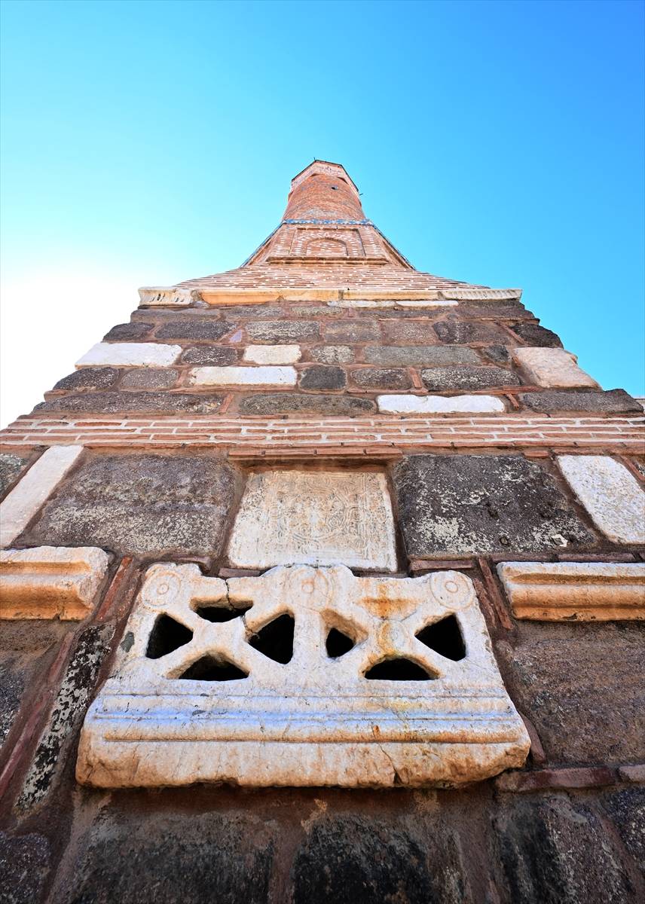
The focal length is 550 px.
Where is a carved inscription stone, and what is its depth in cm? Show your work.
Position in the image: (315, 520)
Endpoints: (235, 520), (392, 520)
Span in the image = 392 - 235 = 157 px
Real span ≈ 49.3 cm
Distance from the camera = focal length * real span / span in the image = 550 * 49.3 / 157 = 172.7 cm
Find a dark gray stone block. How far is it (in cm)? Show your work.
Position in the image: (140, 505)
Endpoints: (41, 516), (233, 494)
Span in the image = sqrt((233 - 41)^2 + (516 - 494)^2) = 193 px
Real span ≈ 60.4 cm
Distance from the camera = focal length * real span / span in the image = 550 * 60.4 / 193 = 172.1 cm
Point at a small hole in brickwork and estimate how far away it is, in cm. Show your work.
Position in the image: (213, 670)
Endpoints: (179, 675), (247, 672)
Span in the image = sqrt((247 - 179)^2 + (675 - 672)^2) = 68 px
Real span ≈ 16.7 cm
Distance from the camera = focal length * real span / span in the image = 550 * 16.7 / 68 = 135.1 cm
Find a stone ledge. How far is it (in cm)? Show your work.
Position in the image: (573, 589)
Endpoints: (505, 587), (644, 593)
Span in the image = sqrt((644 - 505)^2 + (593 - 587)^2) = 139 px
Real span ≈ 35.9 cm
Distance from the camera = focal length * real span / span in the image = 550 * 35.9 / 139 = 142.1 cm
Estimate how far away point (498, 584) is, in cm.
146.2
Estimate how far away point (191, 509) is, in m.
1.712
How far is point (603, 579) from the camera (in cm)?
143.7
